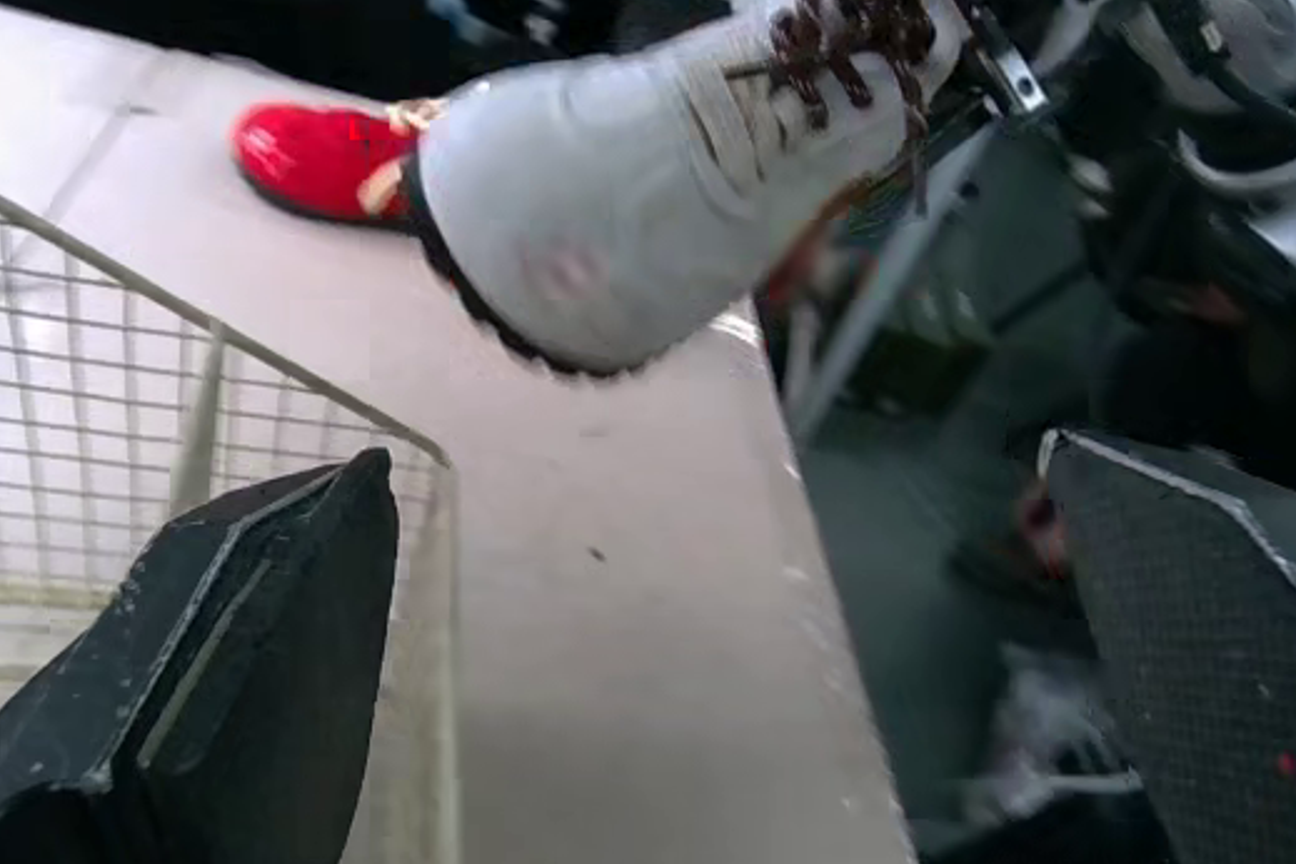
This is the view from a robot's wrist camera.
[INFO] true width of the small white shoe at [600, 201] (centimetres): 6.1
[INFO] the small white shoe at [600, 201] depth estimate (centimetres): 22.4
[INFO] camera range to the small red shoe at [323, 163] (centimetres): 53.0
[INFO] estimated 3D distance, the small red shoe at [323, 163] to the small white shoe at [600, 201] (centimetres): 35.5
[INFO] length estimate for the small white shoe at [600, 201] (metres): 0.125
